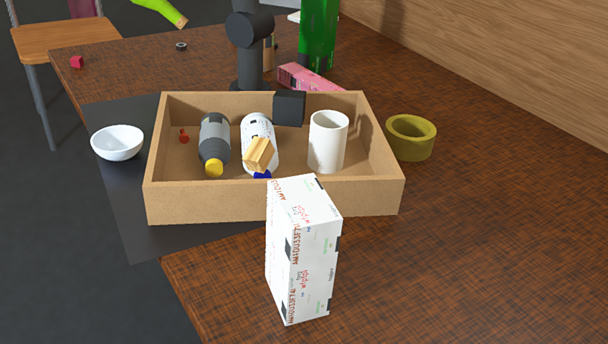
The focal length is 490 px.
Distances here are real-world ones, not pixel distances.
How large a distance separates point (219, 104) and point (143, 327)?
936 millimetres

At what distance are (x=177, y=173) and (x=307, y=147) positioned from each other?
9.95 inches

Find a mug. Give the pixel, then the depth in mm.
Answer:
(327, 141), 855 mm

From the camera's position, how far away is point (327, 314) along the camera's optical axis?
64.7 centimetres

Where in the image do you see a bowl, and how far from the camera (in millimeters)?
(117,142), 925 millimeters

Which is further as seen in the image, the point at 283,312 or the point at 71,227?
the point at 71,227

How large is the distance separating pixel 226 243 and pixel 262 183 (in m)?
0.10

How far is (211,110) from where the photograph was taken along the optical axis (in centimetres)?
98.3

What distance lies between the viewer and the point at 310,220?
1.781 ft

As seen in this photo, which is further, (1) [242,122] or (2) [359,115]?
(2) [359,115]

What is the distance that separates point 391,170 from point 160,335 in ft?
3.57

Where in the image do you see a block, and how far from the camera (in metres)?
[259, 154], 0.788 metres

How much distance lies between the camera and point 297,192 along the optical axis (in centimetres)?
58.1

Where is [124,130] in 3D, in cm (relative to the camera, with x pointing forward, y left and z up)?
(92.5, 33.6, 7.9)

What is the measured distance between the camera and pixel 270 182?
0.59 m

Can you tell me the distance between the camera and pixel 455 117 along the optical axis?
1104 mm

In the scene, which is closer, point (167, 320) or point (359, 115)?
point (359, 115)

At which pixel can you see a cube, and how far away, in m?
(288,107), 0.914 m

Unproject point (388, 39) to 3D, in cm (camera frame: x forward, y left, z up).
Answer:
(146.7, -25.0, 39.5)

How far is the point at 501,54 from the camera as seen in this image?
1168mm

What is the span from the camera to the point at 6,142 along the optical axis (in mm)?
2349
